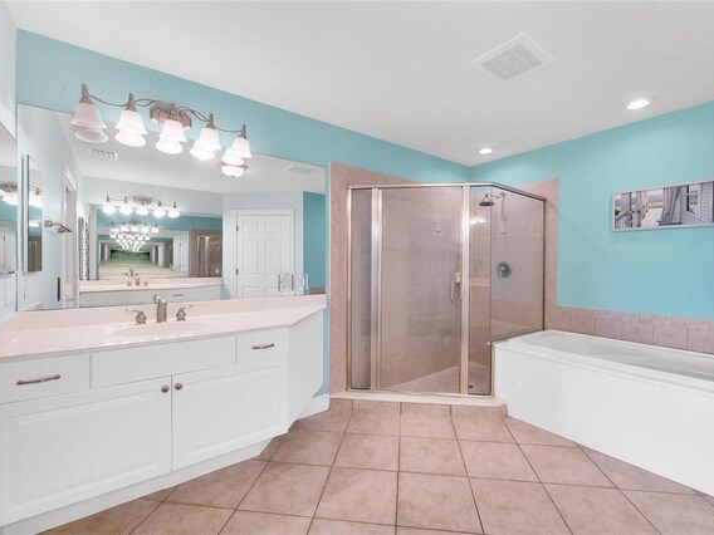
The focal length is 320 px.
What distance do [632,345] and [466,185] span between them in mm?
1801

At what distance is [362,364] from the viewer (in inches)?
109

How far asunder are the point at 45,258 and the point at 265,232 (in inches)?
44.7

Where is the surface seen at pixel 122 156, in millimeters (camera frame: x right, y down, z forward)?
(-1333, -635, 1884)

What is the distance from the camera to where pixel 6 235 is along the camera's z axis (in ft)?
4.63

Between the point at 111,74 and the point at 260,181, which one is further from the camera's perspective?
the point at 260,181

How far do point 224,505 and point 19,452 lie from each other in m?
0.84

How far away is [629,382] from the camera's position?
1.83 meters

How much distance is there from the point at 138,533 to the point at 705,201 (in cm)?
378

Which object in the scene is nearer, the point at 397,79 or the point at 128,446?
the point at 128,446

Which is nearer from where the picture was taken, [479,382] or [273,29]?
[273,29]

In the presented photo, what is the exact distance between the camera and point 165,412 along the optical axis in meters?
1.51

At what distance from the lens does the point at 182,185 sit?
2.10 m

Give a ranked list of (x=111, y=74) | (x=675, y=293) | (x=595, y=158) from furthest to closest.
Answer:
(x=595, y=158), (x=675, y=293), (x=111, y=74)

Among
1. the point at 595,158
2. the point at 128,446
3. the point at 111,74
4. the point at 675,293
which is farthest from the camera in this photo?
the point at 595,158

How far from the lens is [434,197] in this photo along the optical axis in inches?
115

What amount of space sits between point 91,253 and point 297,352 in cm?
129

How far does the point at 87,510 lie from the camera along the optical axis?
4.97ft

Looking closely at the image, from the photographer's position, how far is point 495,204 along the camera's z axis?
2.94 meters

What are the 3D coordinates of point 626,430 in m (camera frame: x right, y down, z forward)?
(1.61, 0.97, 1.83)

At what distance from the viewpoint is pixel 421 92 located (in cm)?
209

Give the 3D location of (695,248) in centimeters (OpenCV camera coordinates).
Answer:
(240, -14, 215)

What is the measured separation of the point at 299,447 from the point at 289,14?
7.84ft
